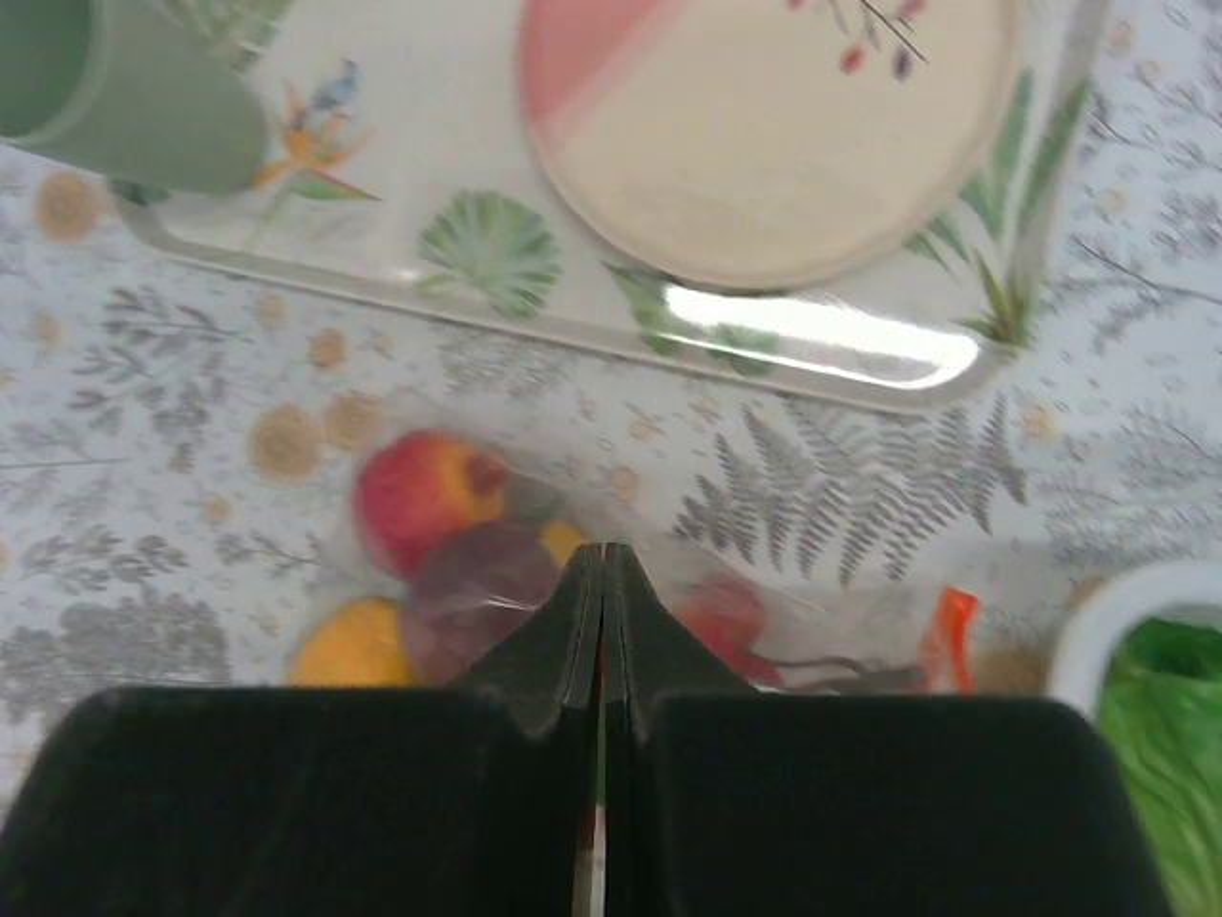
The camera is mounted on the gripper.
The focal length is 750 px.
Query: If this photo were mirrored by mistake, on which side of the lettuce would the yellow lemon-like fruit at (354, 650) appear, right or left?
Result: right
Query: For someone facing the lens head-on, which arm, left or right, would have to reach across their body to touch the lettuce?
Result: right
Query: Suppose a toy car drives from the yellow lemon-like fruit at (354, 650) straight to the photo's left side. Does it have to cross the middle of the photo?
Result: no
Query: If the two objects were slid sideways until they lined up along the camera's line of sight, which would be blocked from view, the green leaf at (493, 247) or the lettuce?
Result: the green leaf
